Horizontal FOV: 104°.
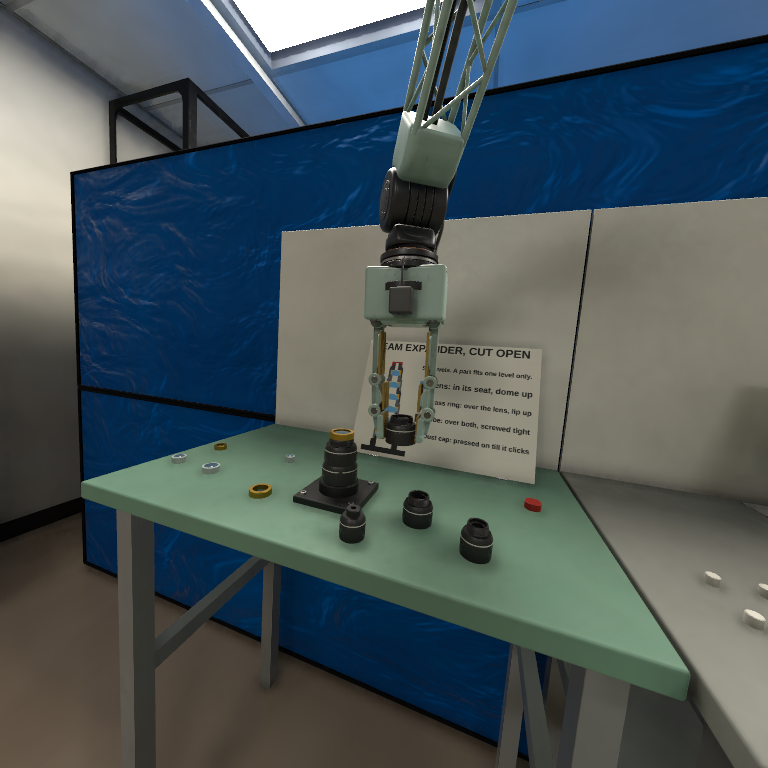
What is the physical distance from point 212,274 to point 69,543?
173.6 cm

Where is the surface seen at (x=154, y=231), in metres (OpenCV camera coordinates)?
(-0.879, -0.584, 1.148)

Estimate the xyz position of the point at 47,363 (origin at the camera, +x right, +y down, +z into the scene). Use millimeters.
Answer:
(-1899, -116, 1693)

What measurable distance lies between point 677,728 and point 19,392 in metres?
2.751

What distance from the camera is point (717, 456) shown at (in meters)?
0.627

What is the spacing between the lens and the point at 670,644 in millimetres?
279

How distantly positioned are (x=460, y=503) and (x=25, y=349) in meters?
2.356

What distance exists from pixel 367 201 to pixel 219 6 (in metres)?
1.447

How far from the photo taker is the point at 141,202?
1.155 metres

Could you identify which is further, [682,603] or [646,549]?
[646,549]

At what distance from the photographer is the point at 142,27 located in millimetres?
1477

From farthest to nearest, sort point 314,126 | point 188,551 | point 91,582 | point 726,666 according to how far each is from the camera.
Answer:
point 91,582
point 188,551
point 314,126
point 726,666

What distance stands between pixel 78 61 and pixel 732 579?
3.247 m

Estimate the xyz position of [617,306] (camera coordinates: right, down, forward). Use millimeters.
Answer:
(516, -171, 663)

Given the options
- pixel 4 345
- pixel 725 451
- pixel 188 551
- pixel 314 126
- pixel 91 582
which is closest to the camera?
pixel 725 451

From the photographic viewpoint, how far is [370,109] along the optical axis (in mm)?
1879

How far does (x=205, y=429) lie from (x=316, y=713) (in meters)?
0.999

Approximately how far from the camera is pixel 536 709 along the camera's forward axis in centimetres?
55.2

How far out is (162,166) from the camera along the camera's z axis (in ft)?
3.673

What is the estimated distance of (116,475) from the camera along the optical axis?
1.766 ft

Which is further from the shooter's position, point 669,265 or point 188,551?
point 188,551

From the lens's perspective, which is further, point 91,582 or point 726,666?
point 91,582

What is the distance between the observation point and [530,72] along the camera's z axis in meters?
1.569
